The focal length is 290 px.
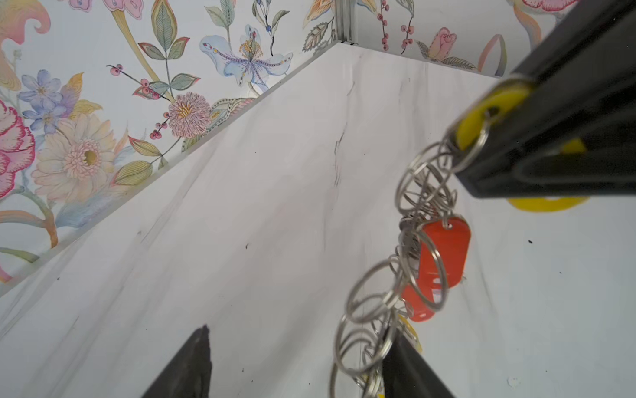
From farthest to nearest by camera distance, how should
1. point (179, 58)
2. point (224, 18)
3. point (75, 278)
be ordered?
point (224, 18) > point (179, 58) > point (75, 278)

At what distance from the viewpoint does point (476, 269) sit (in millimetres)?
346

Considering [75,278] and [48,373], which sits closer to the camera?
[48,373]

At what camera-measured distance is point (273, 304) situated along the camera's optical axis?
1.122ft

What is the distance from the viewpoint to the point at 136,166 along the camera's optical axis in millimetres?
509

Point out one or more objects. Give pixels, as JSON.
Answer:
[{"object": "red-tagged key", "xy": [446, 251]}]

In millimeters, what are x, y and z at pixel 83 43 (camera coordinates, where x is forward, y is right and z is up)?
(382, -338, 210)

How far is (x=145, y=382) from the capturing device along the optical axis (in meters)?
0.306

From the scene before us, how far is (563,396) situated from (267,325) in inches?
10.61

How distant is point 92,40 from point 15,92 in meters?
0.119

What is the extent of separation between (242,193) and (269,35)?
1.232ft

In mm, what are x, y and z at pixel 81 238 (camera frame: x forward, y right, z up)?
(431, -369, -58)

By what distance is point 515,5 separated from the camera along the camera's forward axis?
1.757 ft

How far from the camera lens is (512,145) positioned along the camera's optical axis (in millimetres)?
72

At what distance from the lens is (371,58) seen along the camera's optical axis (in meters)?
0.654

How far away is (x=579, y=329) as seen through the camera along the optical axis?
30.2cm

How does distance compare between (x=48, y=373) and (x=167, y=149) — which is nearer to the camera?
(x=48, y=373)

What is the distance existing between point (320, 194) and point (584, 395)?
315mm
